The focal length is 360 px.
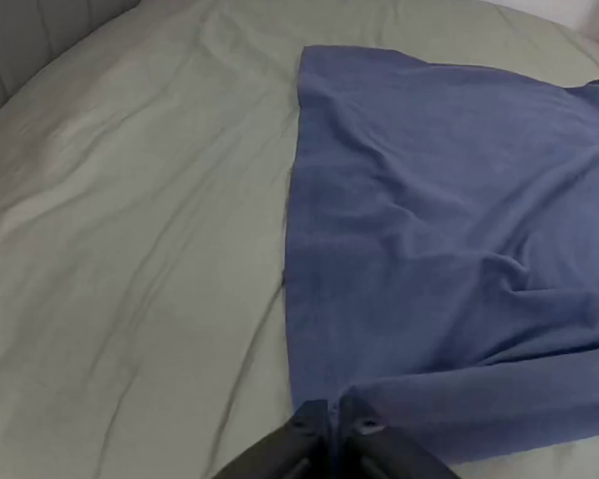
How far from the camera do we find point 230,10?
58.3 cm

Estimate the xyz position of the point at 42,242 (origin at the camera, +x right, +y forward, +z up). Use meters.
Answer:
(-0.199, 0.232, 0.000)

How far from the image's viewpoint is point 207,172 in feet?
0.90

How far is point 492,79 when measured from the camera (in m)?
0.39

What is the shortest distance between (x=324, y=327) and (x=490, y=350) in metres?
0.09

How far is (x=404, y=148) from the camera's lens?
0.29 m

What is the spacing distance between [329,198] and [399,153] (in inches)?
3.20

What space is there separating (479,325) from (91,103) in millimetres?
456

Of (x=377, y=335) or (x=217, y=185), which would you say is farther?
(x=217, y=185)

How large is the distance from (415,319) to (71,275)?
22.2 centimetres

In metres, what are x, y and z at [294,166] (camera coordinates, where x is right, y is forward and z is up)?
(-0.004, 0.274, 0.057)

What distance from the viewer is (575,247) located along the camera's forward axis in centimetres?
22.1

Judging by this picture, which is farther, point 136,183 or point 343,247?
point 136,183

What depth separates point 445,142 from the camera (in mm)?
297

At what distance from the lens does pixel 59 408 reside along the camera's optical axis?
0.16 metres

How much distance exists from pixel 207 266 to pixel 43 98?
0.42m

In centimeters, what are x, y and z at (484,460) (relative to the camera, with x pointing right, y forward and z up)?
(9.1, 13.9, -11.1)

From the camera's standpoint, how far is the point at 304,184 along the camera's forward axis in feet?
0.85

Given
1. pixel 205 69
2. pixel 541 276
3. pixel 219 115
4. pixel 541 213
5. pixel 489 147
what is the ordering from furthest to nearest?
pixel 205 69
pixel 219 115
pixel 489 147
pixel 541 213
pixel 541 276

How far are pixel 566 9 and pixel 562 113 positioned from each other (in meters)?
0.90

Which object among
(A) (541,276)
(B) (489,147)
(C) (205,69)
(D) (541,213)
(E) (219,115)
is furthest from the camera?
(C) (205,69)

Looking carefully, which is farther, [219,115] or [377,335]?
[219,115]

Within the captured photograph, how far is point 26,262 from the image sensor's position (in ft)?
0.72
